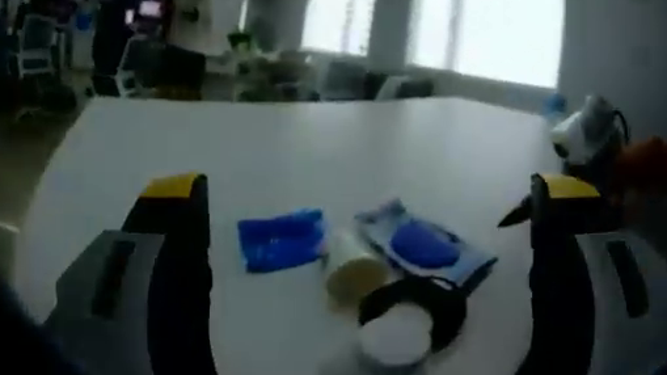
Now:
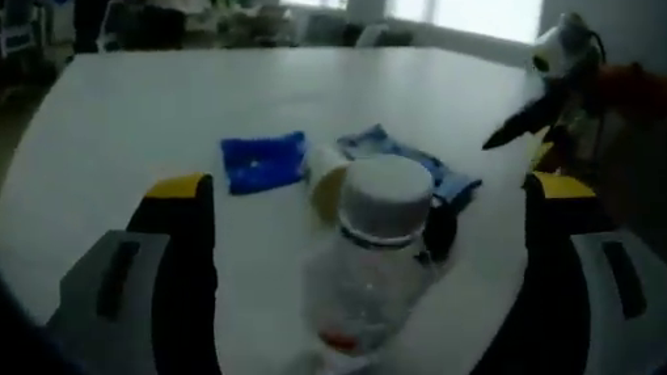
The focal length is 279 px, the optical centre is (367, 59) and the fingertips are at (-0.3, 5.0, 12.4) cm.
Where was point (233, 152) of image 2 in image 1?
[251, 231]
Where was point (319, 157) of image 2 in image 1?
[337, 245]
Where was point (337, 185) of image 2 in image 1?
[353, 274]
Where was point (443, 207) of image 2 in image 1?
[454, 291]
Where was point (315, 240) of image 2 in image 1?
[331, 326]
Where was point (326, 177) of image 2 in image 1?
[343, 268]
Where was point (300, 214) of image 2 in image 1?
[316, 295]
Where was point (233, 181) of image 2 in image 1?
[250, 260]
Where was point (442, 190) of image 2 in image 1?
[456, 270]
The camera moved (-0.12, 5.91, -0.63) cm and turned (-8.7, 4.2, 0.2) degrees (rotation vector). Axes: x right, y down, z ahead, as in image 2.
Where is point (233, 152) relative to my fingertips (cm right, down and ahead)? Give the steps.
In image 1: (251, 231)
Lens distortion: too large to triangulate
Estimated depth ~ 31.0 cm
Right of the camera ~ -17.0 cm
Down from the camera ~ 11.8 cm
From the fingertips = (right, down, depth) - fingertips = (-17.0, 11.8, 31.0) - (-0.3, 5.0, 12.4) = (-16.7, 6.8, 18.6) cm
Would closing now pinch that exact spot? no
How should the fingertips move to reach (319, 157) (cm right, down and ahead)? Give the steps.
In image 1: (337, 245)
Lens distortion: too large to triangulate
Estimated depth ~ 30.1 cm
Right of the camera ~ -5.6 cm
Down from the camera ~ 11.2 cm
From the fingertips = (right, down, depth) - fingertips = (-5.6, 11.2, 30.1) - (-0.3, 5.0, 12.4) = (-5.3, 6.2, 17.7) cm
Would closing now pinch that exact spot? no
